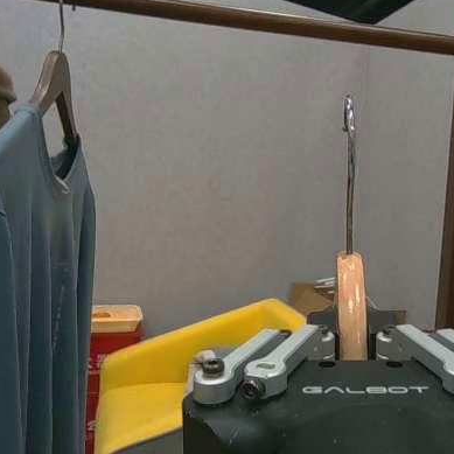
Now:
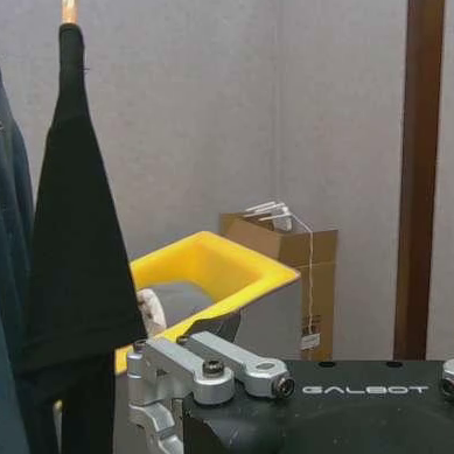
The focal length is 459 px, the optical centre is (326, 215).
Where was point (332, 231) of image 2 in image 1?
[400, 312]
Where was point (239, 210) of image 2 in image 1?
[311, 281]
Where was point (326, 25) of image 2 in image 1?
[407, 107]
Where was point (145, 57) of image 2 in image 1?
[237, 132]
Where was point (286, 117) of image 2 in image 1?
[364, 192]
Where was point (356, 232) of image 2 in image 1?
[424, 315]
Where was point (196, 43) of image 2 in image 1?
[285, 121]
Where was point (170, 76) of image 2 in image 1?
[258, 149]
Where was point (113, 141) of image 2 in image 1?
[200, 205]
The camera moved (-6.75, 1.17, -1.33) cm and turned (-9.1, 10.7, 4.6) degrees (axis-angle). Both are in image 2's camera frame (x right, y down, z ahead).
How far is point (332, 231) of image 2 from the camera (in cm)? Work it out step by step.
Match in image 1: (400, 312)
Lens distortion: small
Without the rotation = (400, 312) rotated by (9.1, -10.7, -4.6) degrees = (317, 234)
Disparity in x = 317 - 332 = -15 px
Pixels from centre = 317 - 326 = -9 px
Depth = (focal length * move right - pixels from centre * move ahead) / disparity = (459 * (-6.75) - (-9) * (-1.33)) / (-15) = (-3098.25 - 11.97) / (-15) = -3110.22 / (-15) = 207.3 cm
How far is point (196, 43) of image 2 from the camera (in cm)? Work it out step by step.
Match in image 1: (285, 121)
Lens distortion: small
Without the rotation = (285, 121) rotated by (9.1, -10.7, -4.6) degrees = (181, 44)
Disparity in x = 181 - 196 = -15 px
Pixels from centre = 181 - 326 = -145 px
Depth = (focal length * move right - pixels from centre * move ahead) / disparity = (459 * (-6.75) - (-145) * (-1.33)) / (-15) = (-3098.25 - 192.85) / (-15) = -3291.1 / (-15) = 219.4 cm
